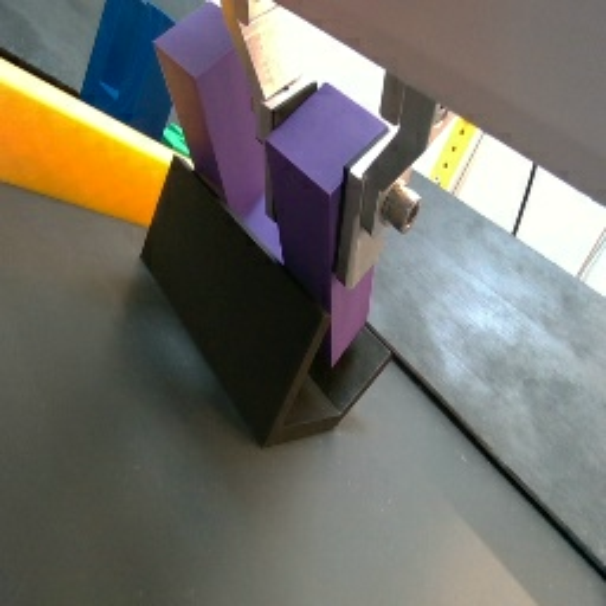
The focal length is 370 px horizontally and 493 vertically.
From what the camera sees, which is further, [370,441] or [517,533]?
[517,533]

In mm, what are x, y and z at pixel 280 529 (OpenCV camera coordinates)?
(-5, 56, 123)

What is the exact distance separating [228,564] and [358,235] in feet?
0.278

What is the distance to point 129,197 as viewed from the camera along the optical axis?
0.233 meters

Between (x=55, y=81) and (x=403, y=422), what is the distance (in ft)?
1.371

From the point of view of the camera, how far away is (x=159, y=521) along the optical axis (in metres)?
0.101

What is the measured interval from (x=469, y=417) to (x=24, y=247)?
0.327m

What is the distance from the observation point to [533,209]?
1.630 feet

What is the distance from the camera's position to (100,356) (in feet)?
0.441

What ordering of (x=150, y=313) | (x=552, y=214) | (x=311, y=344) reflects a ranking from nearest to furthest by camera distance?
(x=311, y=344) → (x=150, y=313) → (x=552, y=214)

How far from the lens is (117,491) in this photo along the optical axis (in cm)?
10.0

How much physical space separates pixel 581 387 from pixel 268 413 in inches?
12.54

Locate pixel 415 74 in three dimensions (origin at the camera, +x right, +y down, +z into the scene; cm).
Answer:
(2.3, -3.3, 7.1)

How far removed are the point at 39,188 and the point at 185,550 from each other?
17.5cm

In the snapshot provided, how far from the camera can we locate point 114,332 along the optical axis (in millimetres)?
149

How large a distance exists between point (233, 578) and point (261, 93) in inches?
4.43

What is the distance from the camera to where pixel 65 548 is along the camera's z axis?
83 mm

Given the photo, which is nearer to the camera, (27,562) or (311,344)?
(27,562)

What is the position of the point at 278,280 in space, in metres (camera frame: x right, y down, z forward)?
(-0.007, -0.008, 0.151)

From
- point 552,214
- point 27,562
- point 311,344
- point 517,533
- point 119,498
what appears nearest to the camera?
point 27,562

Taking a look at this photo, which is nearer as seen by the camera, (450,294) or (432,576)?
(432,576)

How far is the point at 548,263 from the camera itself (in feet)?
1.311

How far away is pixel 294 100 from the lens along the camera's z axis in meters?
0.130
